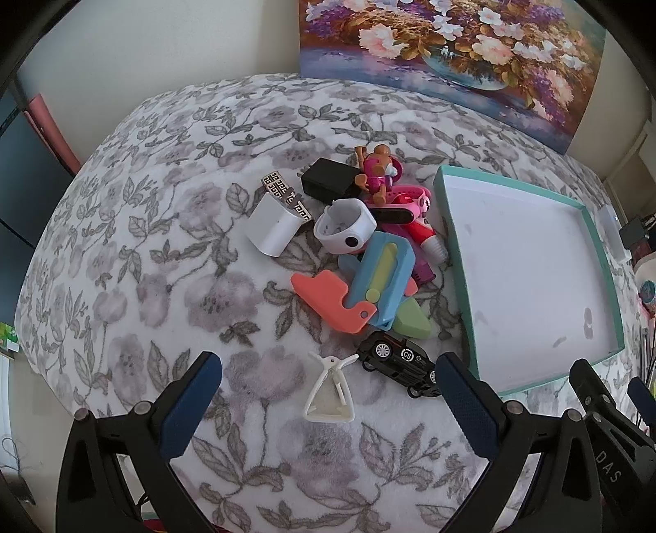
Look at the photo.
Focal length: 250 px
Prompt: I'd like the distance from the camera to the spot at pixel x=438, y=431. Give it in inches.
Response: 6.6 inches.

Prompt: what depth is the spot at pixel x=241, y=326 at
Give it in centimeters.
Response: 20.7 centimeters.

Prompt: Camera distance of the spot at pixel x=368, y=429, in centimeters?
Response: 17.3 centimeters.

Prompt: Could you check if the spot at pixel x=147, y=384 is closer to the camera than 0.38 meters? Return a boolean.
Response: True

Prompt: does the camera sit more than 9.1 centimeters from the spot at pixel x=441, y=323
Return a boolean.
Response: True

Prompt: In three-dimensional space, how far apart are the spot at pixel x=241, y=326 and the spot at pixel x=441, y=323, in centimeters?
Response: 17.6 centimeters.

